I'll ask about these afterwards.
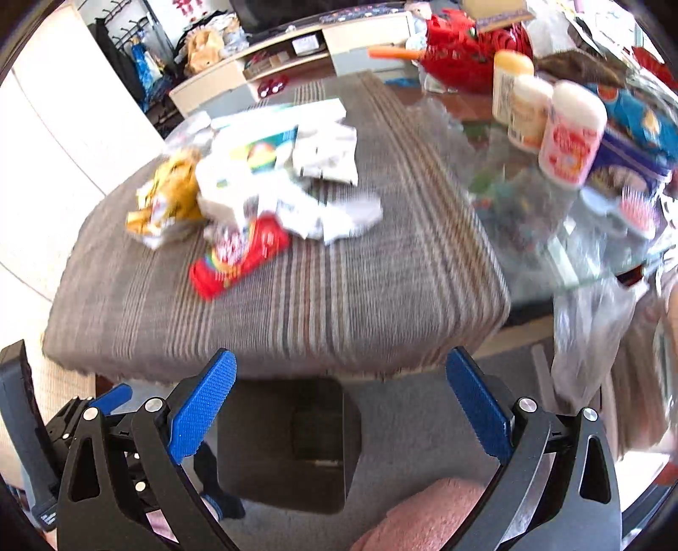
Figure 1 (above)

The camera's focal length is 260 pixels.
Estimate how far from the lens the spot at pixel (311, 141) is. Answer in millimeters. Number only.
223

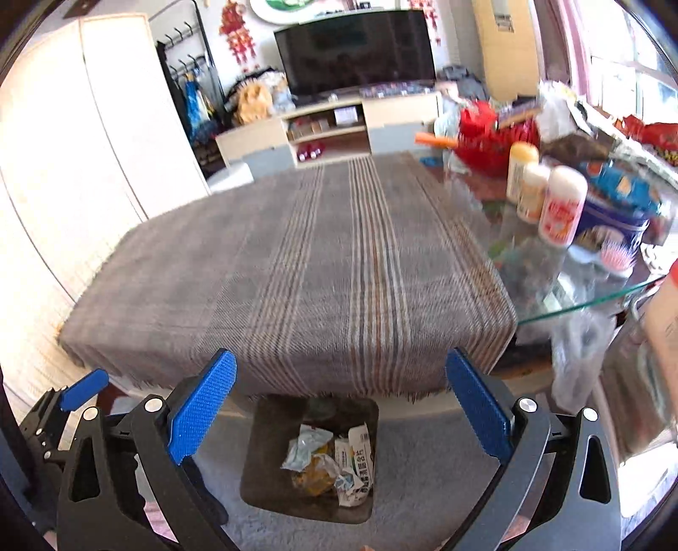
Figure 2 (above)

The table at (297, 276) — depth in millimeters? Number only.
329

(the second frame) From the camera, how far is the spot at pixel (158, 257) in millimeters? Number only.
481

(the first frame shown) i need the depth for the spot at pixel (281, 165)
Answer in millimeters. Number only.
234

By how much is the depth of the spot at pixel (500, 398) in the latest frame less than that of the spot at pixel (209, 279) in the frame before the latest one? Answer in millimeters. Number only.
126

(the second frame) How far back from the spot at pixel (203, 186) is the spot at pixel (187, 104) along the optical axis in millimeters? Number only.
273

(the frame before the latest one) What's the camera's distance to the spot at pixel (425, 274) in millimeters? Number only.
175

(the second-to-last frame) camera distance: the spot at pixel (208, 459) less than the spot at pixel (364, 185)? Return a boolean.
false

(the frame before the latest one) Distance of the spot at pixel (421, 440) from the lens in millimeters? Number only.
417

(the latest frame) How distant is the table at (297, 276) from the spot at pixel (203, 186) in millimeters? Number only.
1255

